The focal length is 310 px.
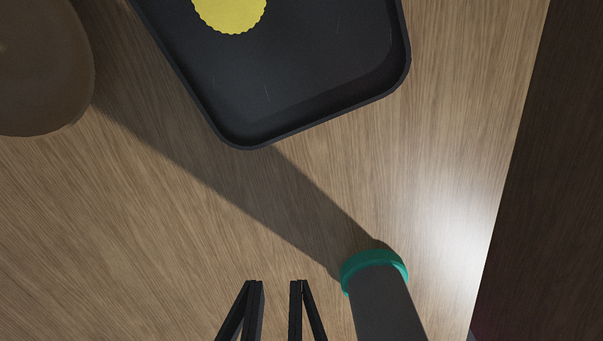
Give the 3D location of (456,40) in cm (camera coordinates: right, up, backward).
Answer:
(13.3, 11.2, -26.5)

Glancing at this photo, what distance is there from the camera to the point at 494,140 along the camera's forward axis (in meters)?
0.322

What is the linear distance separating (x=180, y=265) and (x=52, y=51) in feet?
0.871

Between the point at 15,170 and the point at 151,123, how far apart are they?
0.497 feet

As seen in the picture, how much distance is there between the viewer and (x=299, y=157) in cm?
31.8

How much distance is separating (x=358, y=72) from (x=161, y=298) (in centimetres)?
39.0

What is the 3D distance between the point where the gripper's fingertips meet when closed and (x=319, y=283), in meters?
0.348

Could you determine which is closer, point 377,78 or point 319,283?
point 377,78

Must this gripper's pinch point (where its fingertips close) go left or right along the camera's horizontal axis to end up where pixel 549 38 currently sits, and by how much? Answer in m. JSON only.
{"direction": "right", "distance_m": 0.492}

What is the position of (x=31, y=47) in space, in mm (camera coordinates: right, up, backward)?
(-213, 97, -244)

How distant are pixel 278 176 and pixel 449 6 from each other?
0.708ft

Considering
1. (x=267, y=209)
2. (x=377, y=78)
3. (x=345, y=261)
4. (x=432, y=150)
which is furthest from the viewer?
(x=345, y=261)

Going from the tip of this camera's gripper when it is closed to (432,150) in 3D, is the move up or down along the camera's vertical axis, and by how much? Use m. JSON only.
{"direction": "up", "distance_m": 0.061}

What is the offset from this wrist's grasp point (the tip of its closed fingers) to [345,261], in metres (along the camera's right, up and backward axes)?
(0.066, -0.080, -0.305)

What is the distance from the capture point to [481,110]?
0.991 ft

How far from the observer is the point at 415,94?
28.9 centimetres

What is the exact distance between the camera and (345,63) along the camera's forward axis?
0.874 feet

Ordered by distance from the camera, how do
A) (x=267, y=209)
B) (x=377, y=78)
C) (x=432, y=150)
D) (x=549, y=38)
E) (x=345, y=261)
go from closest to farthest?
(x=377, y=78), (x=432, y=150), (x=267, y=209), (x=345, y=261), (x=549, y=38)

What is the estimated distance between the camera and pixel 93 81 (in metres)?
0.227

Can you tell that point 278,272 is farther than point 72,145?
Yes

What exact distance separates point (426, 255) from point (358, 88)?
0.258 metres

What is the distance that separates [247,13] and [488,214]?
1.162 feet

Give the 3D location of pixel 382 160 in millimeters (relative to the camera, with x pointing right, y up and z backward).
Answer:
(86, 10, -327)

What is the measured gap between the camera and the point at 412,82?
0.283 m

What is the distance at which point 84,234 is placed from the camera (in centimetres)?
35.5

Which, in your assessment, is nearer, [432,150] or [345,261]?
[432,150]

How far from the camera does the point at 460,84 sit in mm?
286
